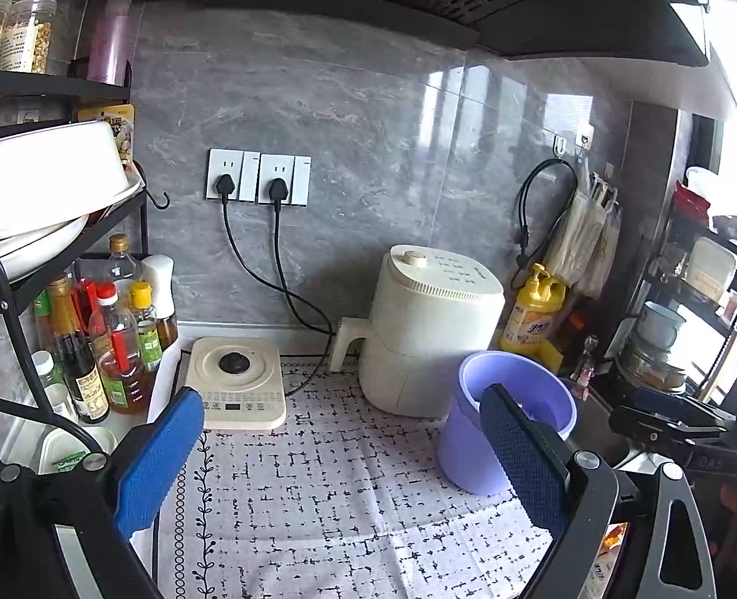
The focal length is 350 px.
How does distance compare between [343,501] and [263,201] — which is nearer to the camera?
[343,501]

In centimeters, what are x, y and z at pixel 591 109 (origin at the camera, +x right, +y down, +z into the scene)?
(58.0, -47.2, 65.8)

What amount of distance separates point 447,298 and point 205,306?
453mm

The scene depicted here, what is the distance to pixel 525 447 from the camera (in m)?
0.087

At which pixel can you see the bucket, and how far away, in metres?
(465, 443), 0.443 metres

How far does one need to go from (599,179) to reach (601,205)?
0.224ft

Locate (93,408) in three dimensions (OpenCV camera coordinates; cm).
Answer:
(-42.0, 17.4, 39.7)

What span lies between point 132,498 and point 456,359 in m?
0.523

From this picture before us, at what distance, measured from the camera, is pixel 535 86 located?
59.7 cm

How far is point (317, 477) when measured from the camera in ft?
1.500

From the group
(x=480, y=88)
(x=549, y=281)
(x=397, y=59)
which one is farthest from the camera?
(x=549, y=281)

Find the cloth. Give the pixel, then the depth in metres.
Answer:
[340, 495], 0.437 metres

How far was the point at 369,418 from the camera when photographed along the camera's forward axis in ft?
1.926

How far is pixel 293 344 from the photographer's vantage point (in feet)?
2.314

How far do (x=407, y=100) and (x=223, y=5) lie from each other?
36.9 cm

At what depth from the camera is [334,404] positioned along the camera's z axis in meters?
0.601

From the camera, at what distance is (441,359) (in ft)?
1.765

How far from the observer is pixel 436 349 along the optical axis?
528mm

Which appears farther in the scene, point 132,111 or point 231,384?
point 231,384
